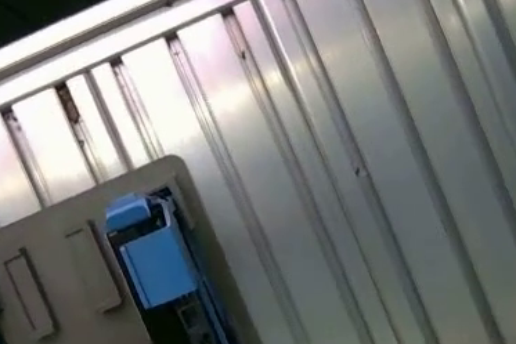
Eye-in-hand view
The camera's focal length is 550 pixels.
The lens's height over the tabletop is 36 centimeters.
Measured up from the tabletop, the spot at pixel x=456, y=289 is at 0 centimeters.
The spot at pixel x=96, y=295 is 2 centimeters above the tabletop.
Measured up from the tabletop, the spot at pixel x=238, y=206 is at 0 centimeters.
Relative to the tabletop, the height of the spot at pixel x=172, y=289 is 16 centimeters.
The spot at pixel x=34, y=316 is 2 centimeters above the tabletop.
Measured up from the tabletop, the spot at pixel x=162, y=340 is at 16 centimeters.
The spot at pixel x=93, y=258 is 2 centimeters above the tabletop.
